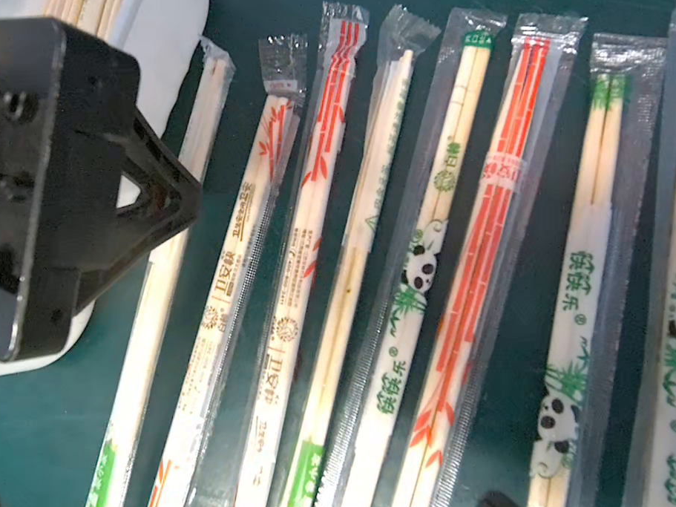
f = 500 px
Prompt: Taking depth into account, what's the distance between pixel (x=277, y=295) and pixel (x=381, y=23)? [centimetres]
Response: 12.0

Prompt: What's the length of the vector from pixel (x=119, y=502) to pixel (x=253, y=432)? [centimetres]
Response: 7.4

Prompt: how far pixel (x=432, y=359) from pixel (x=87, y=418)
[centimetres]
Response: 16.3

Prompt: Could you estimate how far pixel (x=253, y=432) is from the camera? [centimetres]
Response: 20.6

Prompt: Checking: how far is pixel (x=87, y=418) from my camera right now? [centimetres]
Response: 22.6

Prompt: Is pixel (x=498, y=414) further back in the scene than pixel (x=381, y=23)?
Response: No

